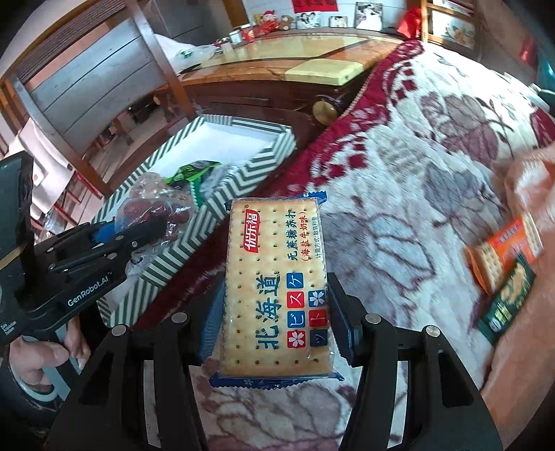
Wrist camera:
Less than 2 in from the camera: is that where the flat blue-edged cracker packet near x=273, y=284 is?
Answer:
no
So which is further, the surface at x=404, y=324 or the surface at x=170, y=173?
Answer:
the surface at x=170, y=173
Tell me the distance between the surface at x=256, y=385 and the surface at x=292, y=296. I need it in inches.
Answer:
2 in
